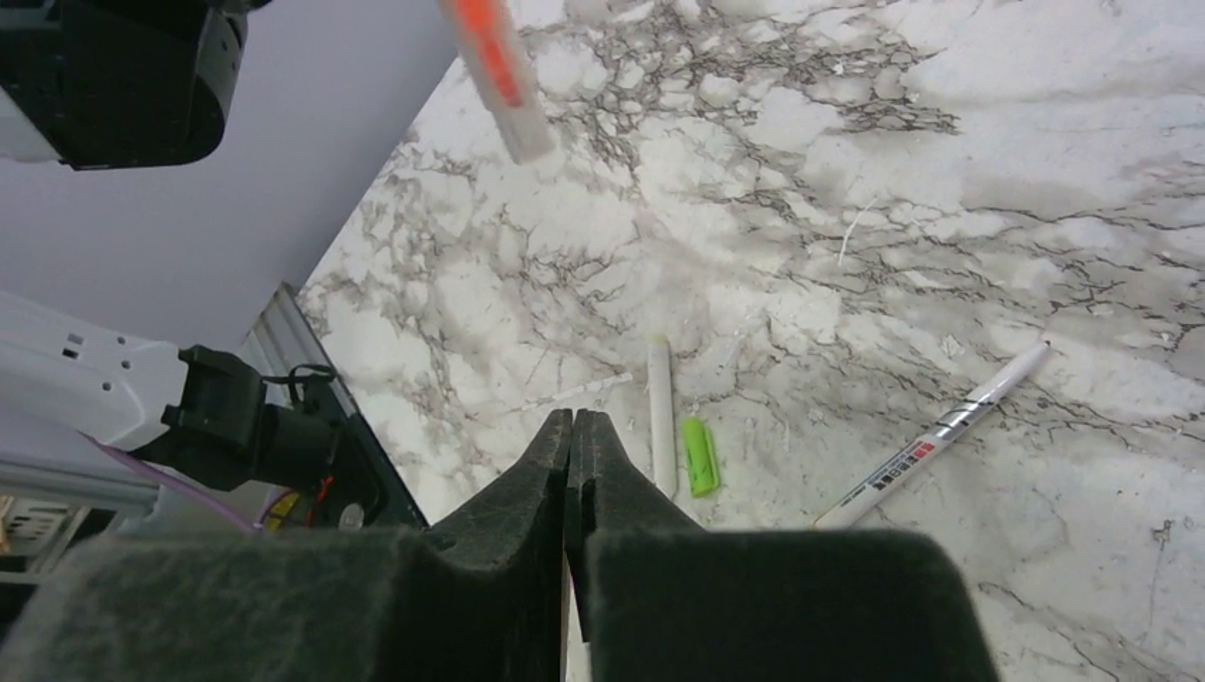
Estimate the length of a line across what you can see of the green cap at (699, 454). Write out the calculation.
True size: about 4.2 cm
Edges: (693, 416), (707, 494)
Size in pixels = sqrt((707 - 693)^2 + (494 - 416)^2) = 79 px
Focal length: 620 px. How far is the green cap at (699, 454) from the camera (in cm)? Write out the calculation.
Distance from the camera = focal length * true size / size in pixels = 620 * 4.2 / 79 = 33.0 cm
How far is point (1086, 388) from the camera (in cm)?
24.2
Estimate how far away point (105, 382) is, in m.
0.386
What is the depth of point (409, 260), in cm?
58.2
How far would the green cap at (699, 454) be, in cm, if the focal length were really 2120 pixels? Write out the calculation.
Distance from the camera = focal length * true size / size in pixels = 2120 * 4.2 / 79 = 112.7 cm
